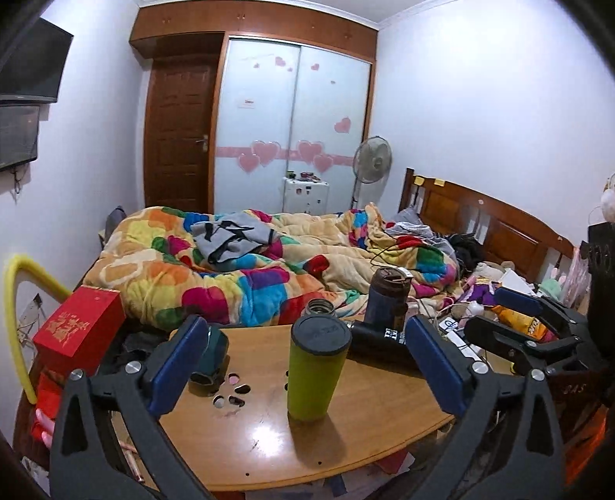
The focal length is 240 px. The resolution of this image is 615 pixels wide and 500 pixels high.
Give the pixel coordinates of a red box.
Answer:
(79, 332)

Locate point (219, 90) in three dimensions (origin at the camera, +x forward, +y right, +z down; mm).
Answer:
(1665, -780, -1401)

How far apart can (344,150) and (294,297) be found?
2.034 m

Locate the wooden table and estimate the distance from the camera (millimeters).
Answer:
(346, 437), 270 millimeters

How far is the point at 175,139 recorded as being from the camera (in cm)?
222.0

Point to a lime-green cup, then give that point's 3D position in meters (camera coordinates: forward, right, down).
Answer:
(313, 373), at (0.230, 0.006, 0.130)

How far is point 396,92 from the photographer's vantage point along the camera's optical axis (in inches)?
68.98

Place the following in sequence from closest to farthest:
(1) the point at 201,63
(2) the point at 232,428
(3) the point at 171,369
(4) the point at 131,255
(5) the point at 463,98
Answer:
(3) the point at 171,369 → (2) the point at 232,428 → (4) the point at 131,255 → (5) the point at 463,98 → (1) the point at 201,63

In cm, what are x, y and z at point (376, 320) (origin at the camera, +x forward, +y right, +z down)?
(45.7, 14.0, 14.2)

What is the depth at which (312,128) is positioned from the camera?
2.127m

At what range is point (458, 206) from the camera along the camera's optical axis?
4.307 ft

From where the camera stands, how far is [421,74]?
55.86 inches

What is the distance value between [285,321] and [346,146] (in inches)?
83.21

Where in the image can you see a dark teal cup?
(209,355)

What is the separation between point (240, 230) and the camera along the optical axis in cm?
95.4

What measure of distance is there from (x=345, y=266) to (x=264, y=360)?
1.648 feet

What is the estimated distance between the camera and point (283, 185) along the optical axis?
2.007m

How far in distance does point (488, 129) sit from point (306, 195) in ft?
4.825

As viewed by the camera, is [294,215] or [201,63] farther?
[201,63]

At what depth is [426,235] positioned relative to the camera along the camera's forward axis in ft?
3.312

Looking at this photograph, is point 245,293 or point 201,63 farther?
point 201,63

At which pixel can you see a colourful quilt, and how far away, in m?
(248, 278), 0.705 m
